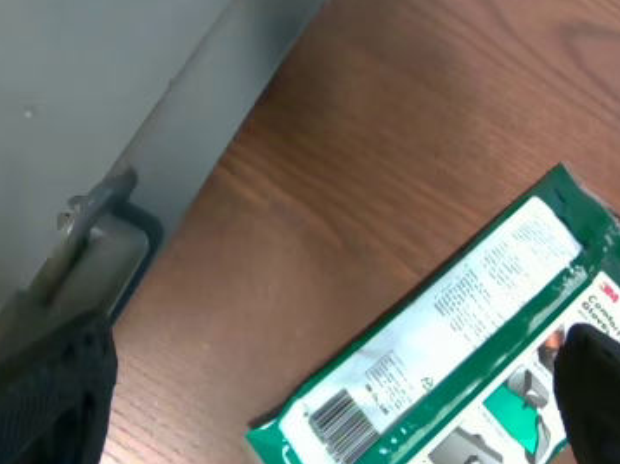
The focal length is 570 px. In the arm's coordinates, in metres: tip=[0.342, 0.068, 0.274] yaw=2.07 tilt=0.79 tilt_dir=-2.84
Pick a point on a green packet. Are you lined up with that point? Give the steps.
Green packet: pixel (433, 395)
Spot straight below the gripper: (237, 341)
Gap right in the image ≈ 0.123 m
Gap up in the image ≈ -0.031 m
Image right, in the arm's axes = (cos(yaw), sin(yaw)) = (cos(2.07), sin(2.07)) = (-0.479, 0.878)
Image up, in the arm's axes = (-sin(yaw), cos(yaw)) = (-0.878, -0.479)
Move = gap right × image right + gap up × image up = 0.123 × (-0.479, 0.878) + (-0.031) × (-0.878, -0.479) = (-0.032, 0.123) m
New position = tip + move = (0.342, 0.068) + (-0.032, 0.123) = (0.310, 0.191) m
Length of the move = √((-0.032)² + 0.123²) = 0.127 m
Lined up (within 0.02 m)? 0.127 ≥ 0.02, so no
